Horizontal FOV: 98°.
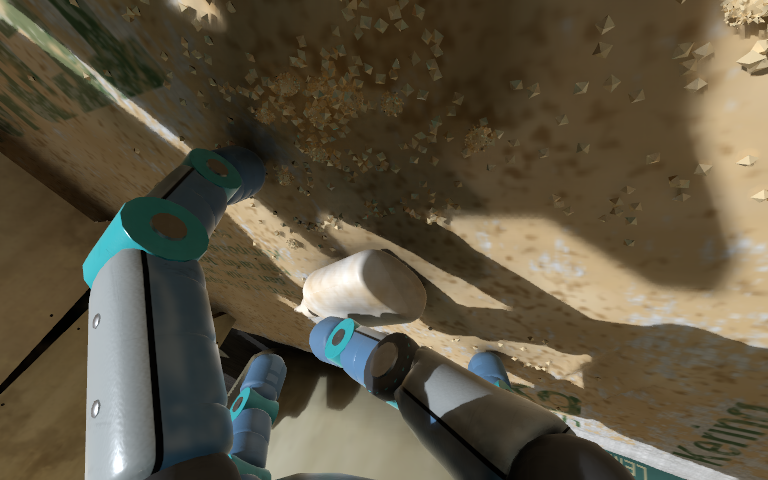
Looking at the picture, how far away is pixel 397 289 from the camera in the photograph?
0.12 m

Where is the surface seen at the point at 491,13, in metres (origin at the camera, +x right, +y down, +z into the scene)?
(0.018, -0.037, 0.055)

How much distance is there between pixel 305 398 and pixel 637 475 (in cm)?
23.5

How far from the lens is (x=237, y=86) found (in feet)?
0.28

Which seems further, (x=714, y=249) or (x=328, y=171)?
(x=328, y=171)

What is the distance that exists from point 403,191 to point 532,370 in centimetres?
11.3

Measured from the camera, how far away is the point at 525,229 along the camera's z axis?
0.09 metres

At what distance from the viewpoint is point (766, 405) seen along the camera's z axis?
10.8 centimetres

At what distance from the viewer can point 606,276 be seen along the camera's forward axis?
9.1 cm

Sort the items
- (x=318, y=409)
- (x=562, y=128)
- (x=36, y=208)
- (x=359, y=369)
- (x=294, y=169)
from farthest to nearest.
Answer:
(x=318, y=409) > (x=36, y=208) > (x=294, y=169) > (x=359, y=369) > (x=562, y=128)

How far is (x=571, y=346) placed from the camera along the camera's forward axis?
4.91 inches

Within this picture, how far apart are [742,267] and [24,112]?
250 millimetres

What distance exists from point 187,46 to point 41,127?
124 mm

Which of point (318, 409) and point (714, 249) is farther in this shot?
point (318, 409)

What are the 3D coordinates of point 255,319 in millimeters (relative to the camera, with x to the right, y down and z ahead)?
(-105, 65, 275)

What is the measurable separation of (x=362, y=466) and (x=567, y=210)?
0.24 meters

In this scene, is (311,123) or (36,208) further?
(36,208)

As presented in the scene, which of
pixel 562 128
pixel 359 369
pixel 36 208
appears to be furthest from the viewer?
pixel 36 208

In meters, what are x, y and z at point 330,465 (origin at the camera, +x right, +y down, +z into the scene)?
(-0.039, 0.163, 0.245)

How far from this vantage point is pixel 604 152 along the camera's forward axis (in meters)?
0.07

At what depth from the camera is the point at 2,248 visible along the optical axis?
0.16 meters

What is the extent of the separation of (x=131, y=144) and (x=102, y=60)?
0.128 ft

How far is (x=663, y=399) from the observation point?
0.13 metres
